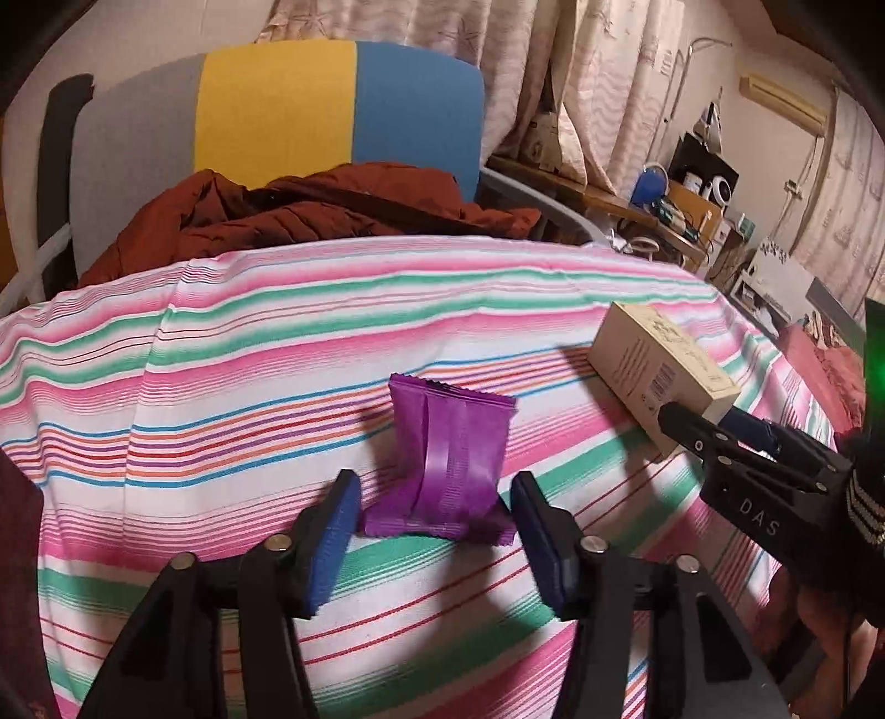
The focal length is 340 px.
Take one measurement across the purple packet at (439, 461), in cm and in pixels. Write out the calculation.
Actual size ≈ 5.6 cm
Opposite edges: (435, 537), (445, 384)
Apparent size = √((445 − 435)² + (537 − 384)²) = 153 px
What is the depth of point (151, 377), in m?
0.14
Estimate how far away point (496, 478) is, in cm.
11.6
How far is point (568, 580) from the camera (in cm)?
6.3
